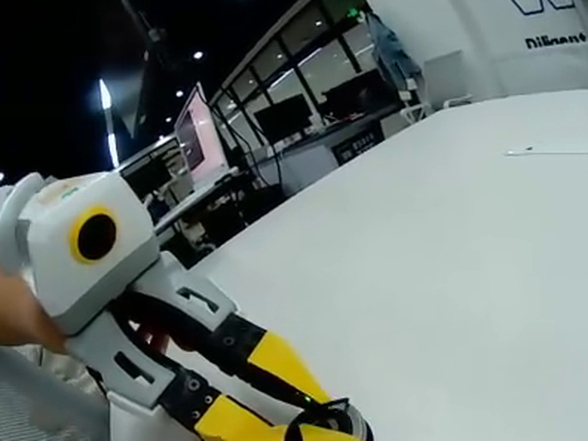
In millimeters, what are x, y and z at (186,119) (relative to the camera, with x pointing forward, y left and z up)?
(845, 304, 303)

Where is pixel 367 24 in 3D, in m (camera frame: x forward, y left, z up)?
(2.152, -0.593, 1.625)

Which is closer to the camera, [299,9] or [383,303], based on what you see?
[383,303]

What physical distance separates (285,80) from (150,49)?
158.15 inches

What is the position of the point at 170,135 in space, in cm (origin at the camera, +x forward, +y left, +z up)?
(454.4, 189.8, 138.8)

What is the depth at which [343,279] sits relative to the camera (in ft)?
0.917

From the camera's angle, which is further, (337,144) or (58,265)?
(337,144)

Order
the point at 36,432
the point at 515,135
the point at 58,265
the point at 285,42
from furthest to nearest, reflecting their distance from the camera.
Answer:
the point at 285,42, the point at 515,135, the point at 36,432, the point at 58,265

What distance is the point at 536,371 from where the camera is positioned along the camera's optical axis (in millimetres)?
104

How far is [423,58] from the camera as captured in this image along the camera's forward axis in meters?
2.054

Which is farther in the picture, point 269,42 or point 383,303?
point 269,42

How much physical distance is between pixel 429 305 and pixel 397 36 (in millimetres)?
2598

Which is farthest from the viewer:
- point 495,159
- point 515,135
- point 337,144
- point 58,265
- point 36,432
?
point 337,144

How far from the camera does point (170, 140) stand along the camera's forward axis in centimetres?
453.3

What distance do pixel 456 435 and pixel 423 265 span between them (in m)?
0.154

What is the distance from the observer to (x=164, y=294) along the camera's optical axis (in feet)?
0.525

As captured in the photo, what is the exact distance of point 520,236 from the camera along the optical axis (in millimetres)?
203

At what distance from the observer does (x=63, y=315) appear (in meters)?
0.115

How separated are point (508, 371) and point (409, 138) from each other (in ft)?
2.382

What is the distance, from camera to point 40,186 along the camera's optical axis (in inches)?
5.37

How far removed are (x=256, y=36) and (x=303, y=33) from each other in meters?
0.695

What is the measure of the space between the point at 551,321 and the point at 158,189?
3.671 meters

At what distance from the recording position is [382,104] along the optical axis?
236.6 cm
